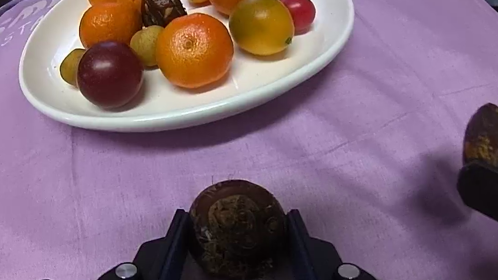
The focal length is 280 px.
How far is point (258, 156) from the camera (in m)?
0.145
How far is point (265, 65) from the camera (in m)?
0.171
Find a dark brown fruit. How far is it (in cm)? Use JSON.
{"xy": [239, 220], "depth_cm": 10.1}
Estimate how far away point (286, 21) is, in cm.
15.3
